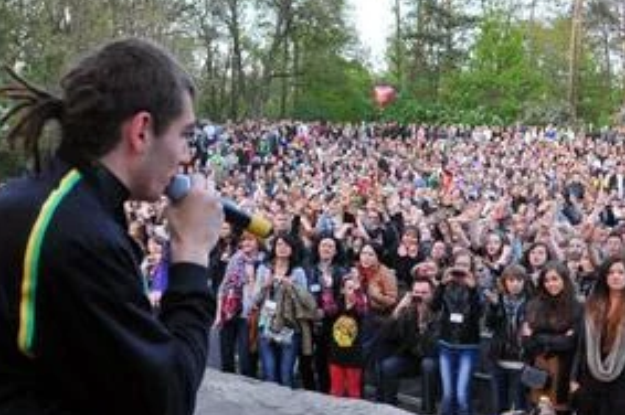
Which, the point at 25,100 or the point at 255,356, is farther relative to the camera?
the point at 255,356

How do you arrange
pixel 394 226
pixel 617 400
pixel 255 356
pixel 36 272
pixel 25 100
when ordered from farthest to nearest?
1. pixel 394 226
2. pixel 255 356
3. pixel 617 400
4. pixel 25 100
5. pixel 36 272

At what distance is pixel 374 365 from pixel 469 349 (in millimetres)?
1068

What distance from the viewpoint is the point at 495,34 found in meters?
48.0

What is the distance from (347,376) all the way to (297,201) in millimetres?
6036

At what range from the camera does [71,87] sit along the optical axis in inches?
63.1

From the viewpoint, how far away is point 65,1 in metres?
25.8

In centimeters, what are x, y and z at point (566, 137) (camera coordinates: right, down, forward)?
(973, -269, 3391)

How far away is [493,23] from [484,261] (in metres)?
41.9

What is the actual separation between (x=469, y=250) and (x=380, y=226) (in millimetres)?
2958

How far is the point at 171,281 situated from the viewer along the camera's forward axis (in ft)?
5.50

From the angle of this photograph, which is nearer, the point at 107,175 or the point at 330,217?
the point at 107,175

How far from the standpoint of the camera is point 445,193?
2129 cm

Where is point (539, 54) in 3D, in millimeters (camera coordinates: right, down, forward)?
(12288, -8298, 48187)

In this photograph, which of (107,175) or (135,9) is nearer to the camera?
(107,175)

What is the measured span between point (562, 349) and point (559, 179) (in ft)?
57.5

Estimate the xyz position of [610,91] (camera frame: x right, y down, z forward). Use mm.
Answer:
(15742, -6167, 46595)

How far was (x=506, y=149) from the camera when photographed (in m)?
32.1

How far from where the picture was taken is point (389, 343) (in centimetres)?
800

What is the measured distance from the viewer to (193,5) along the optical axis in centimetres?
3790

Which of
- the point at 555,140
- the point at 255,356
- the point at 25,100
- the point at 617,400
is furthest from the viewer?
the point at 555,140

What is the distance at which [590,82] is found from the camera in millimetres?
47104

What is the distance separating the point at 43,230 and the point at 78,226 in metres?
0.05
